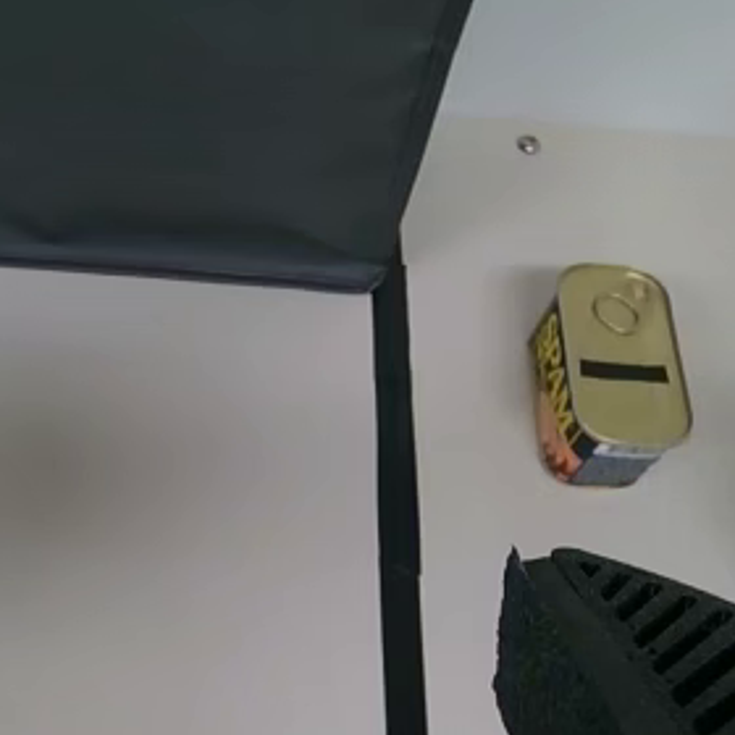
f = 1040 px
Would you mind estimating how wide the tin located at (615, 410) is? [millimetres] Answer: About 65 millimetres.
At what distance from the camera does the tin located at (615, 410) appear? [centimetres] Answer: It's 46.5 centimetres away.
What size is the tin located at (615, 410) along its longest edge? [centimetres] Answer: I'd put the tin located at (615, 410) at 10.9 centimetres.
